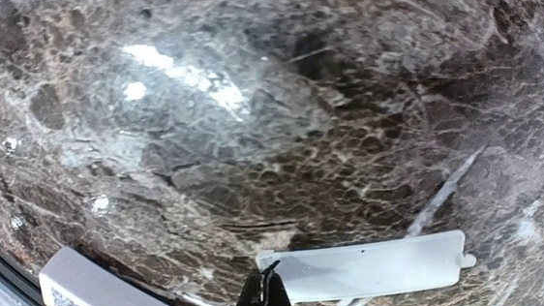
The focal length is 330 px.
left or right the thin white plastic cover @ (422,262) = Right.
